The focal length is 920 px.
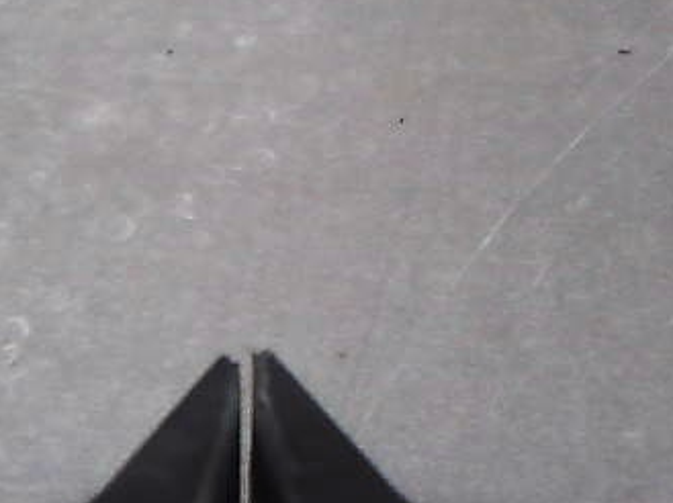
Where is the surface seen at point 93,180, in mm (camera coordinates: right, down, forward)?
(-110, -32, 411)

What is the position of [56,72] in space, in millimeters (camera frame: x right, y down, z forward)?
(-146, -93, 467)

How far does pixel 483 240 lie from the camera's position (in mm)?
377

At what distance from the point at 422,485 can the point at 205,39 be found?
0.27m

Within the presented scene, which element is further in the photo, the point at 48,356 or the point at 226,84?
the point at 226,84

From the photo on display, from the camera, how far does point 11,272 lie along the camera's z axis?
14.82 inches

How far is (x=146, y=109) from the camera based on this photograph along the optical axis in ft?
1.46

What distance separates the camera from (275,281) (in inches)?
14.50

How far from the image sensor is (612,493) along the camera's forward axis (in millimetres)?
306

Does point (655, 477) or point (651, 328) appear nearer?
point (655, 477)

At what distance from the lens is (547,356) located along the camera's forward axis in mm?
340

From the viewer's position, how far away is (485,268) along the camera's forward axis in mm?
367

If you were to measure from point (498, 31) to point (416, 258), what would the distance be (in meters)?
0.16

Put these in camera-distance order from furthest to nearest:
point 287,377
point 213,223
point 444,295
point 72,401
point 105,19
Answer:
point 105,19, point 213,223, point 444,295, point 72,401, point 287,377

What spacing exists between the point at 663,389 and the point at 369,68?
206 millimetres

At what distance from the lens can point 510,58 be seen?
0.45 m

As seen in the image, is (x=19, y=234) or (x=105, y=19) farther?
(x=105, y=19)

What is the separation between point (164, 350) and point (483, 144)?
168 millimetres

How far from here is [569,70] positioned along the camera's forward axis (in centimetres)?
44.4

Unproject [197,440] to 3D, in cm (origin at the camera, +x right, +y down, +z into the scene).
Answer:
(-1.5, 2.0, 9.9)

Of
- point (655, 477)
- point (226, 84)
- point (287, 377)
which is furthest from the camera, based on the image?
point (226, 84)

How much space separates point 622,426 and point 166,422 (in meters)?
0.25

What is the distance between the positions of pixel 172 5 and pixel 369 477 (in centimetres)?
44.9
